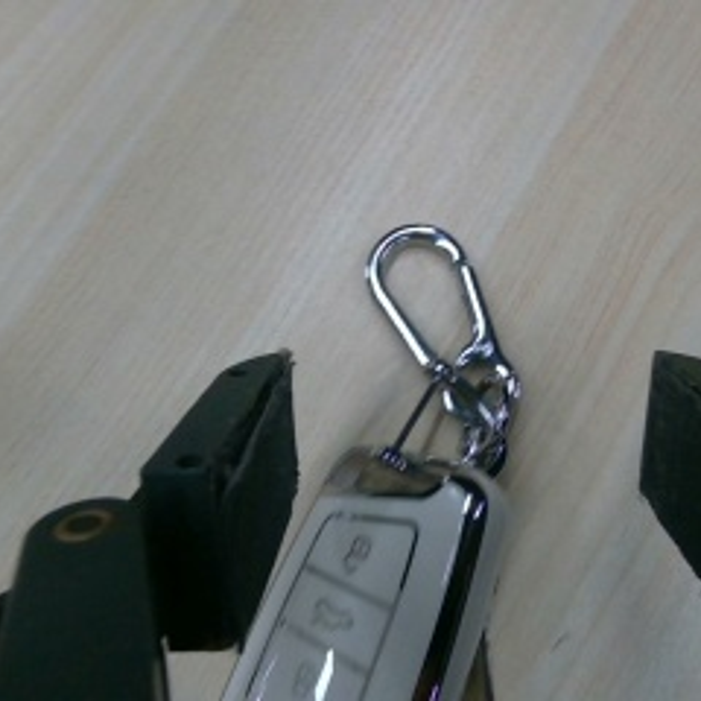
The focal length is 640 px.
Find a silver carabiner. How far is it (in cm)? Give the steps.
Position in the image: (477, 401)
Opposite edges: (394, 229), (505, 435)
Size in the image = sqrt((505 - 394)**2 + (435 - 229)**2) = 234 px
True size ~ 5.0 cm
Depth = focal length * true size / size in the image = 640 * 5.0 / 234 = 13.7 cm
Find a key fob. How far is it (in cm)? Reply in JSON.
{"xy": [372, 620], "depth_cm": 10.3}
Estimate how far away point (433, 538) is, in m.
0.103
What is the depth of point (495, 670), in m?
0.124
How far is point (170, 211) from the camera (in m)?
0.139
